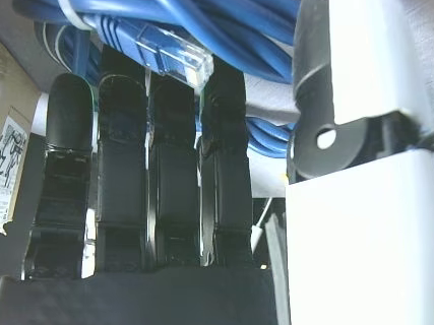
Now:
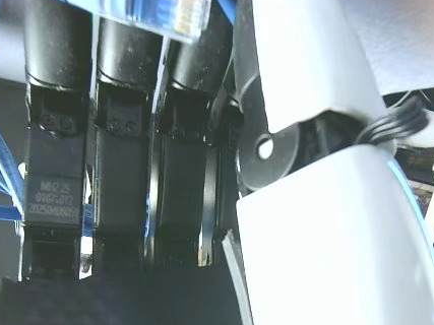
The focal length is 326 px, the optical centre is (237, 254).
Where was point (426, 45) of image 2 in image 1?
out of view
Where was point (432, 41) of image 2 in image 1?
out of view
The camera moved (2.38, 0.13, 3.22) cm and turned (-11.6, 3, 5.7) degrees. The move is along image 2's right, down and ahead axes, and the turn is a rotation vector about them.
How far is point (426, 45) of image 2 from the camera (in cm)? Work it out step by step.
Match in image 1: out of view, so can't triangulate
Depth ≈ 16.1 cm
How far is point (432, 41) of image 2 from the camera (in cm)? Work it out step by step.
Match in image 1: out of view, so can't triangulate
Depth ≈ 15.6 cm
